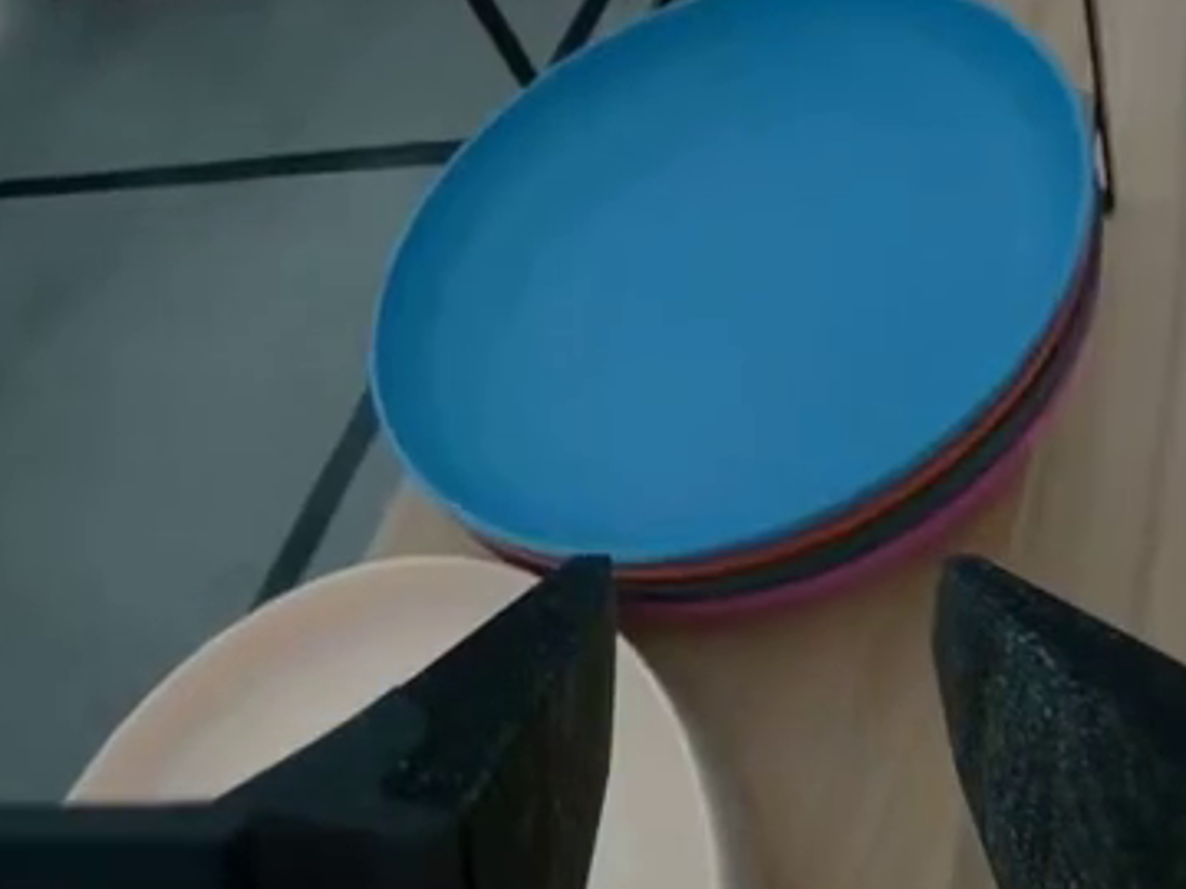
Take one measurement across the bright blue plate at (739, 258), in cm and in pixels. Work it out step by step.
Actual span ≈ 18.8 cm
Opposite edges: (397, 446), (1071, 92)
Span in the image = √((1071 − 397)² + (446 − 92)²) = 761 px
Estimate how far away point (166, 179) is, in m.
2.473
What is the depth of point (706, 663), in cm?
25.5
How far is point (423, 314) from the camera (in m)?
0.311
